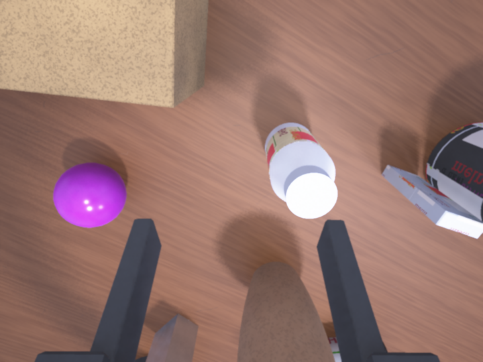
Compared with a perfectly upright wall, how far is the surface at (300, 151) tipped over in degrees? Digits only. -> 25
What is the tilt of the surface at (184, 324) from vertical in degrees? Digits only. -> 0
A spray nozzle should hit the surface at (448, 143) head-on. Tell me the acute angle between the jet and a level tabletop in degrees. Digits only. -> 0
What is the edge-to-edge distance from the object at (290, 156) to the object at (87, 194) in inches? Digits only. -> 5.0
